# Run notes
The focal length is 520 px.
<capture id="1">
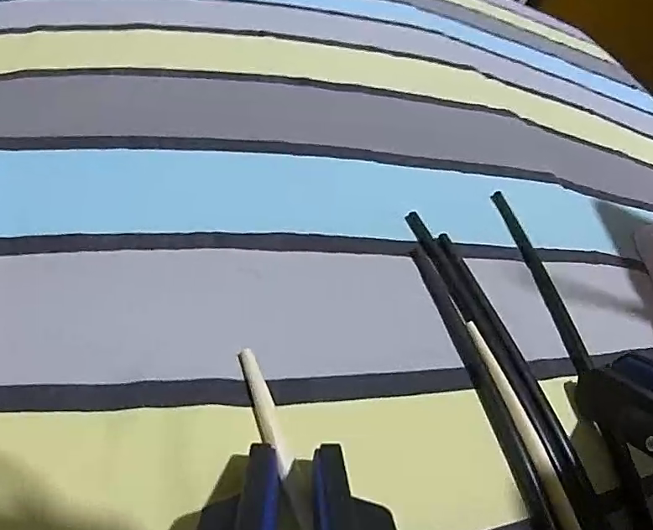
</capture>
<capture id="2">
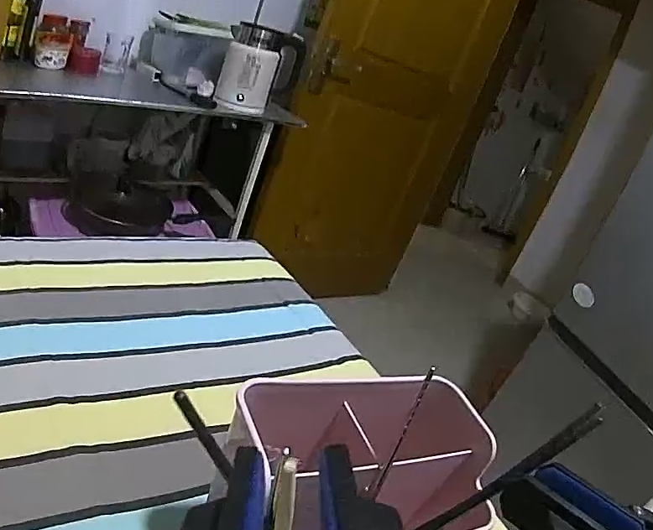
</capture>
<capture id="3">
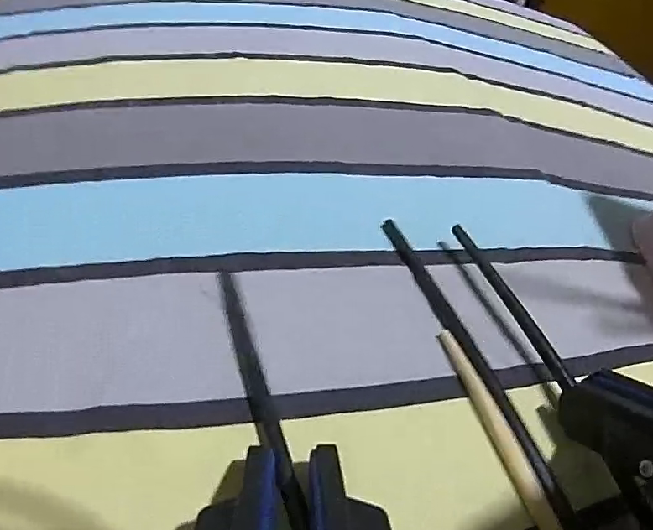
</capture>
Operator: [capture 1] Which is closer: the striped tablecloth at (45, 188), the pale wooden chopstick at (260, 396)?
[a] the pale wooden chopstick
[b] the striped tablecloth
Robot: a
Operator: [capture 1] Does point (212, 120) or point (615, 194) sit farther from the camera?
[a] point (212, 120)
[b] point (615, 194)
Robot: b
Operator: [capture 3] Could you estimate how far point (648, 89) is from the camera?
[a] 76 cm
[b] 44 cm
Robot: b
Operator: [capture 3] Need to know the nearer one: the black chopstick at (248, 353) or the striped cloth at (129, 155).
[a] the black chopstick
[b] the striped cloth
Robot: a
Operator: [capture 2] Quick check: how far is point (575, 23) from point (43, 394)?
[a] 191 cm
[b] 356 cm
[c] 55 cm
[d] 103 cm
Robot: b
